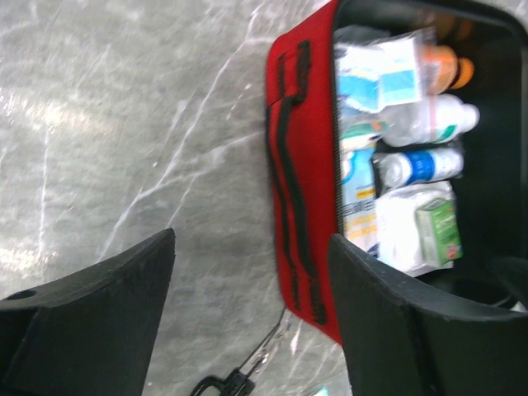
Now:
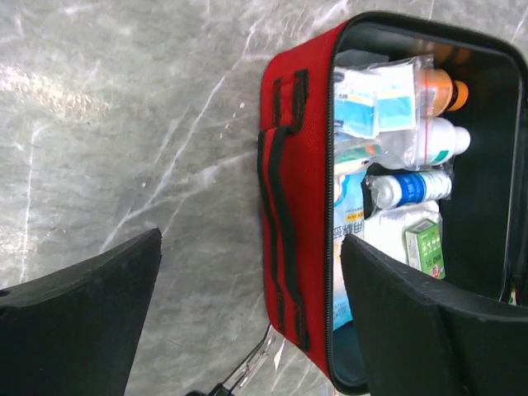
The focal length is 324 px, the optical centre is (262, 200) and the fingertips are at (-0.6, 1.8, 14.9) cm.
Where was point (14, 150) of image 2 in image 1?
[31, 130]
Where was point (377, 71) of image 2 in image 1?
[379, 46]
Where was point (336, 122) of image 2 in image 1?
[340, 95]
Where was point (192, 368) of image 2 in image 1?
[208, 352]
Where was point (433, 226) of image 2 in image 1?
[446, 204]
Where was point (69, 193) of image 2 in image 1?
[83, 172]
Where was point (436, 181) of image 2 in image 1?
[445, 158]
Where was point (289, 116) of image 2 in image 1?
[293, 89]
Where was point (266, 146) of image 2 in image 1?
[272, 119]
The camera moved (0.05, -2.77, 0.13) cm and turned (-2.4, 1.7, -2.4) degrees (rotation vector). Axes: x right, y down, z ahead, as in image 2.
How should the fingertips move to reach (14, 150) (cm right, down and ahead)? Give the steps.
Same point in image 1: (31, 130)
Lens distortion: small
With the camera's turn undone = (31, 130) rotated by (2.4, -1.7, 2.4) degrees = (17, 104)
Shift in y = 104 - 150 = -46 px
Pixels from centre = 104 - 200 = -96 px
Depth = (focal length * move down - pixels from centre * move ahead) / shift = (324 * (-2.77) - (-96) * 0.13) / (-46) = (-897.48 - (-12.48)) / (-46) = -885 / (-46) = 19.2 cm
Right of the camera ≈ -14.9 cm
Down from the camera ≈ -3.0 cm
From the fingertips = (right, down, depth) - fingertips = (-14.9, -3.0, 19.2) - (-0.6, 1.8, 14.9) = (-14.3, -4.8, 4.3) cm
Would the fingertips close on that exact spot? no
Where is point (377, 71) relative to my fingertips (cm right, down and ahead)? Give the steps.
Same point in image 1: (379, 46)
Lens distortion: small
With the camera's turn undone = (379, 46) rotated by (2.4, -1.7, 2.4) degrees = (377, 36)
Shift in y = 36 - 71 = -35 px
Pixels from centre = 36 - 200 = -164 px
Depth = (focal length * move down - pixels from centre * move ahead) / shift = (324 * (-2.77) - (-164) * 0.13) / (-35) = (-897.48 - (-21.32)) / (-35) = -876.16 / (-35) = 25.0 cm
Right of the camera = (x - centre x) * depth / focal length = (377 - 262) * 25.0 / 324 = 8.9 cm
Down from the camera = (y - centre y) * depth / focal length = (71 - 200) * 25.0 / 324 = -10.0 cm
From the fingertips = (right, down, depth) - fingertips = (8.9, -10.0, 25.0) - (-0.6, 1.8, 14.9) = (9.5, -11.8, 10.1) cm
Would the fingertips close on that exact spot? no
